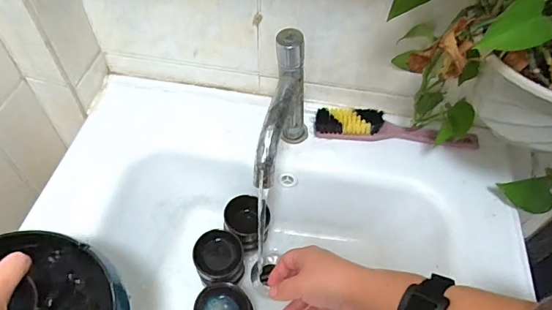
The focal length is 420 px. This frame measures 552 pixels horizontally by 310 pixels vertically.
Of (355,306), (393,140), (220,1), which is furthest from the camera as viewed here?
(393,140)

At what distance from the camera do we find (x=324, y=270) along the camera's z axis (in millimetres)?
409

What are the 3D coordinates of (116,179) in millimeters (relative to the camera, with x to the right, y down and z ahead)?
(-207, 32, 543)

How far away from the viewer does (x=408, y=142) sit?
577 millimetres

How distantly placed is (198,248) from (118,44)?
0.32 metres

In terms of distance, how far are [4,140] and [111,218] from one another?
0.23 metres

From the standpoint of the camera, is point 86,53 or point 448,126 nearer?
point 448,126

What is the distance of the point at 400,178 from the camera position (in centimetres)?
57.4

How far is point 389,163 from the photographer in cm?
57.9

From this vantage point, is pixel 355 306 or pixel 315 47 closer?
pixel 355 306

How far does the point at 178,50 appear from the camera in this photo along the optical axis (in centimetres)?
59.6

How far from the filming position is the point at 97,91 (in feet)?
2.06

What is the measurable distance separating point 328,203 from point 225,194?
15.6cm

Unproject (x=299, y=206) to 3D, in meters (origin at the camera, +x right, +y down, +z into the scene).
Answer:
(0.036, 0.078, 0.627)

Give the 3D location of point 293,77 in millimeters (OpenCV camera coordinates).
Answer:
(20, -89, 474)

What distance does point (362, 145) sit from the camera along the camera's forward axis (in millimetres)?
588

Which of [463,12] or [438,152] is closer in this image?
[463,12]

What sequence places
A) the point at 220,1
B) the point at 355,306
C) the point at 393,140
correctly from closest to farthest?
the point at 355,306
the point at 220,1
the point at 393,140

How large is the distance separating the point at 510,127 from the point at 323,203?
0.29 m

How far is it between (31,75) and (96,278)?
32.5cm

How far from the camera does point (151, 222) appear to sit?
575 millimetres

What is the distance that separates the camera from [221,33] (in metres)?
0.56

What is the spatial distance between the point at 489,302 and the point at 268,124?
260mm
